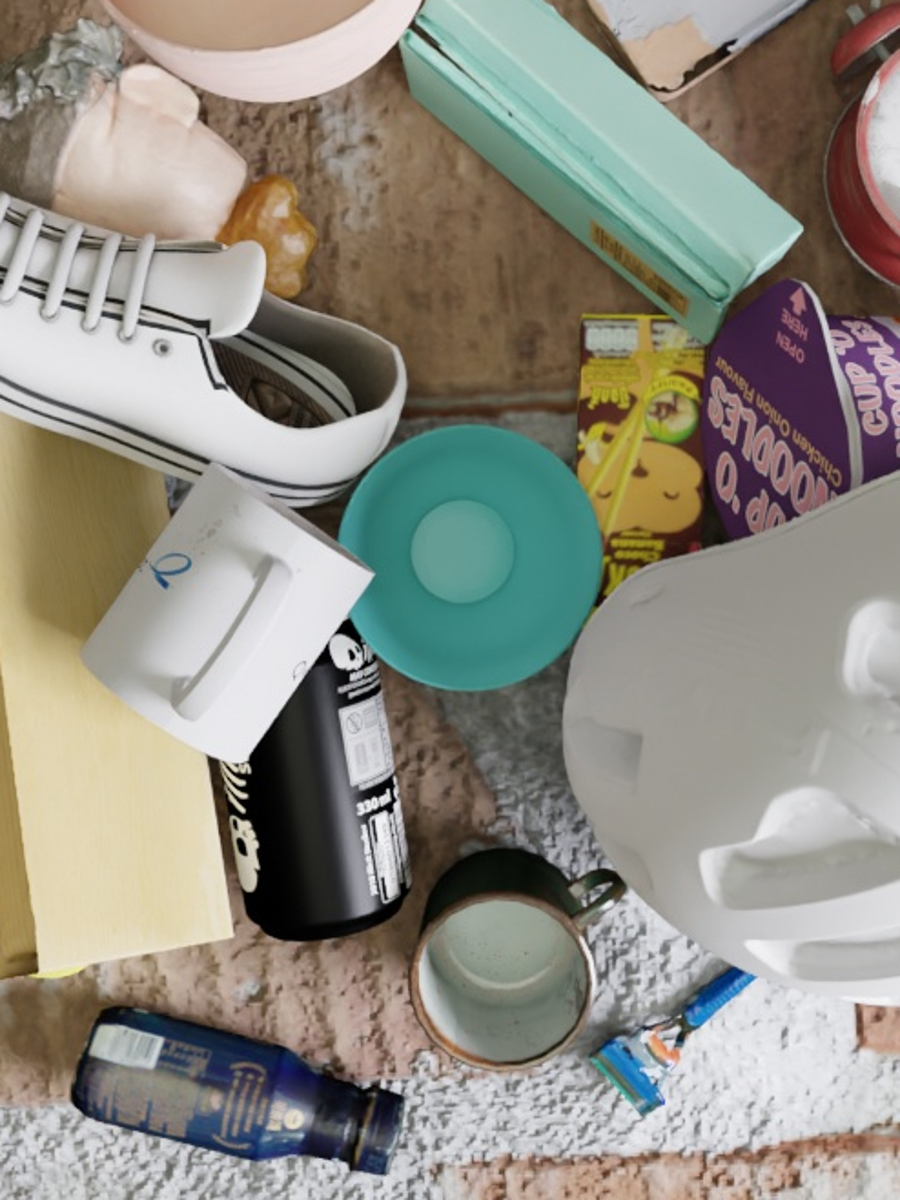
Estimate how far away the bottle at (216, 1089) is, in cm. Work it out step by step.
Opposite edges: (81, 1055), (397, 1135)
True size ~ 16.0 cm
Apparent size = sqrt((397 - 81)**2 + (1135 - 1055)**2) = 326 px
Focal length ~ 1670 px
Depth = focal length * true size / apparent size = 1670 * 16.0 / 326 = 82.0 cm
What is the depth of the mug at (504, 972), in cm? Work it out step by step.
Opposite edges: (538, 854), (474, 1066)
True size ~ 10.5 cm
Apparent size = sqrt((538 - 474)**2 + (1066 - 854)**2) = 221 px
Depth = focal length * true size / apparent size = 1670 * 10.5 / 221 = 79.3 cm
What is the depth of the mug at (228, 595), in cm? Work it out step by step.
Opposite edges: (298, 513), (150, 722)
True size ~ 10.5 cm
Apparent size = sqrt((298 - 150)**2 + (722 - 513)**2) = 256 px
Depth = focal length * true size / apparent size = 1670 * 10.5 / 256 = 68.5 cm
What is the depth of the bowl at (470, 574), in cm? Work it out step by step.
Opposite edges: (470, 423), (470, 691)
True size ~ 12.5 cm
Apparent size = 691 - 423 = 268 px
Depth = focal length * true size / apparent size = 1670 * 12.5 / 268 = 77.9 cm
